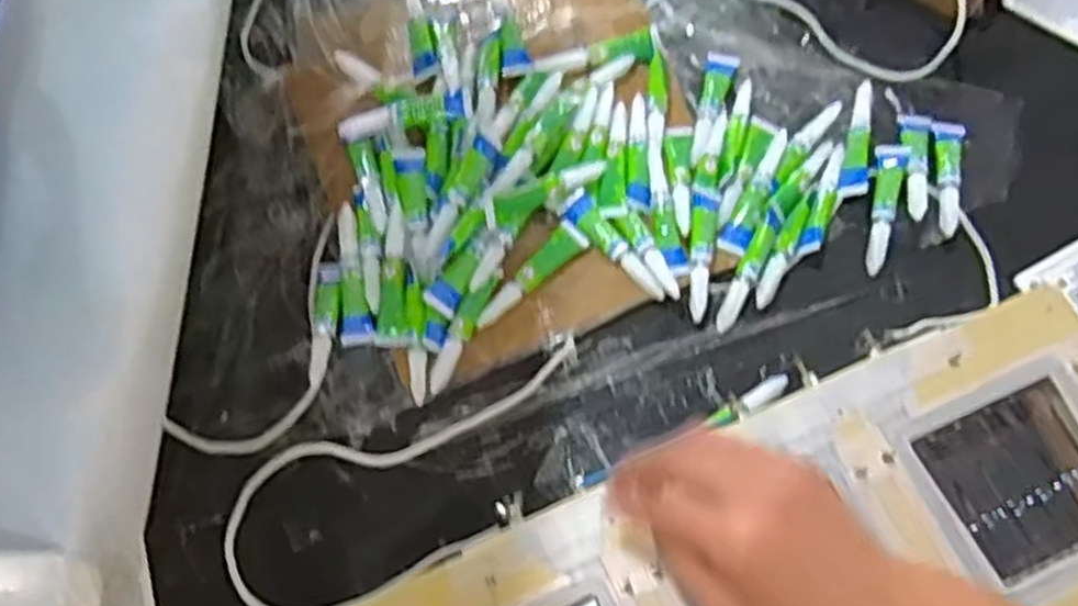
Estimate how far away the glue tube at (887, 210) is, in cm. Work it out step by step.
Edge pixels: (893, 143), (878, 275)
Real size ≈ 8.0 cm
Size in the image = sqrt((893 - 878)^2 + (275 - 143)^2) = 133 px
Focal length ≈ 880 px
Distance from the camera = focal length * real size / size in the image = 880 * 8.0 / 133 = 52.9 cm
